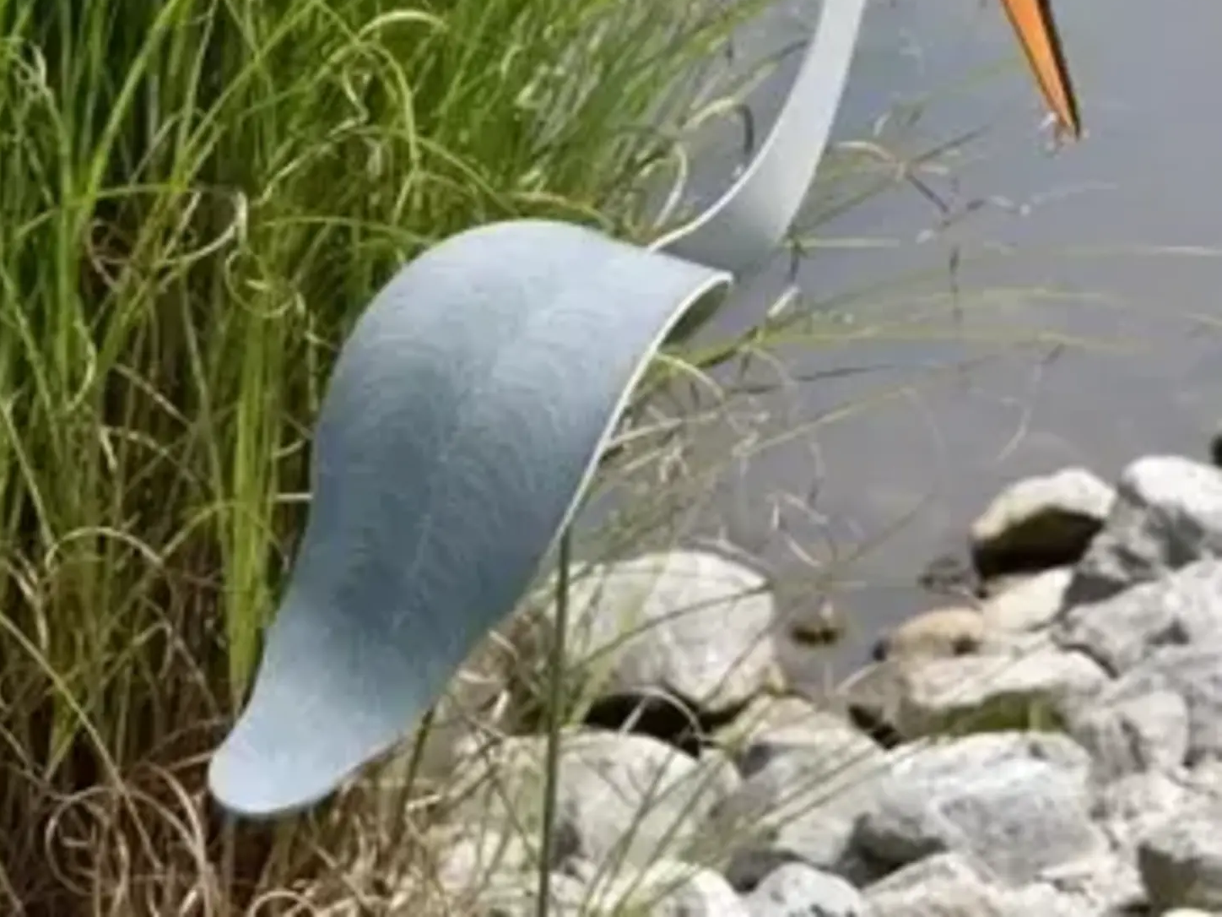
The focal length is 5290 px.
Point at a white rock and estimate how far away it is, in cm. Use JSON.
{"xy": [662, 630], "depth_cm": 350.2}
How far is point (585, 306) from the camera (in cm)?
173.1
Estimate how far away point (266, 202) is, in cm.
236.5
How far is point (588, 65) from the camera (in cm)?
258.8
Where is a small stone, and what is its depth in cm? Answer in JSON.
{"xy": [985, 805], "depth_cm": 309.9}
